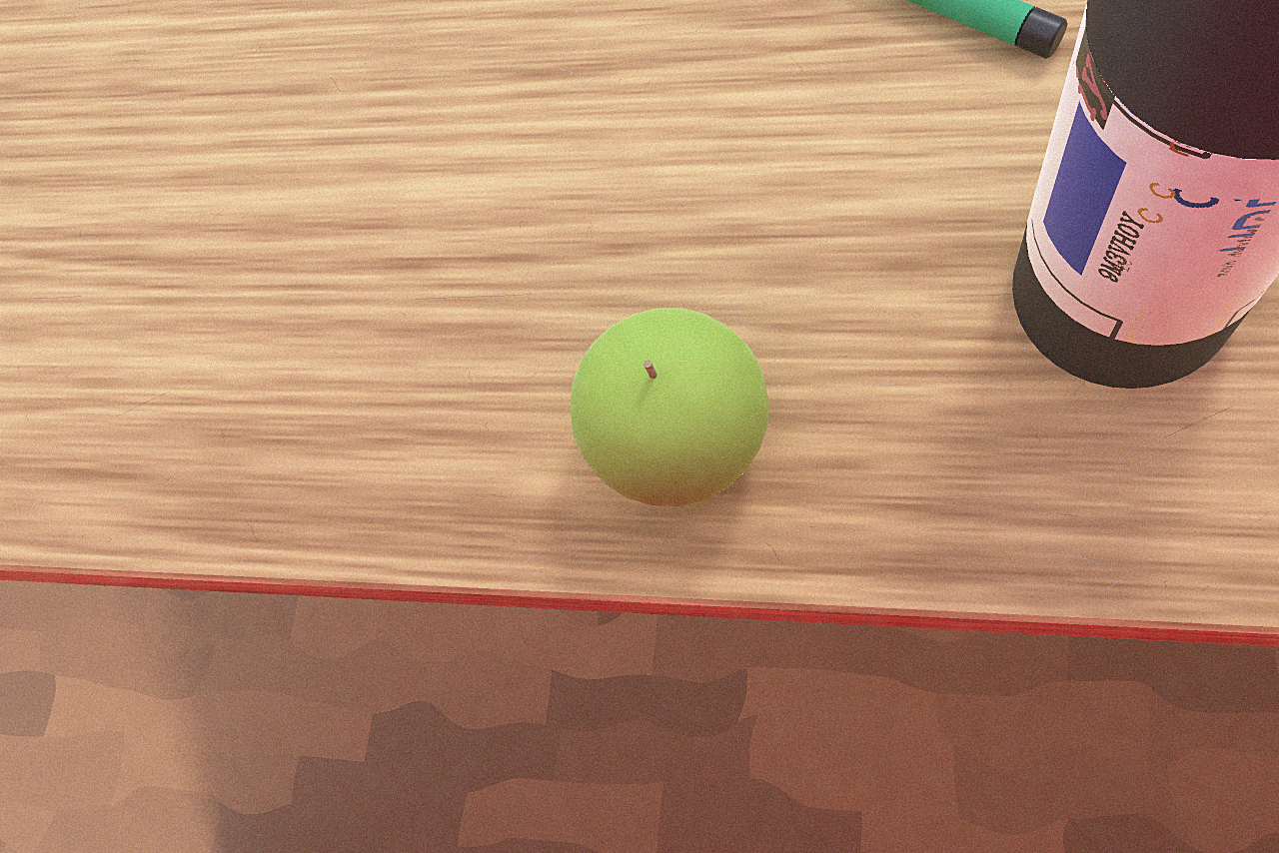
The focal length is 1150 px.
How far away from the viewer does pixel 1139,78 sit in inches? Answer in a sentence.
The z-distance from the camera to pixel 1139,78 is 10.1 inches.
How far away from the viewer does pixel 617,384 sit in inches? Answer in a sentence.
From the viewpoint of this photo, pixel 617,384 is 14.5 inches away.
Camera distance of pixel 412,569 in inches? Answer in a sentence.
The distance from the camera to pixel 412,569 is 16.8 inches.
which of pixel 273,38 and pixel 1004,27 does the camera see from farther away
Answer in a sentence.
Seen from the camera, of pixel 273,38 and pixel 1004,27 the further one is pixel 273,38.
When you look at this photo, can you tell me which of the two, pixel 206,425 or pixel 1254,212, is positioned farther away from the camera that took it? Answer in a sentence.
Of pixel 206,425 and pixel 1254,212, the one sitting further away is pixel 206,425.
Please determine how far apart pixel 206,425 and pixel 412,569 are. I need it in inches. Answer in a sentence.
Measured point to point, pixel 206,425 and pixel 412,569 are 4.3 inches apart.
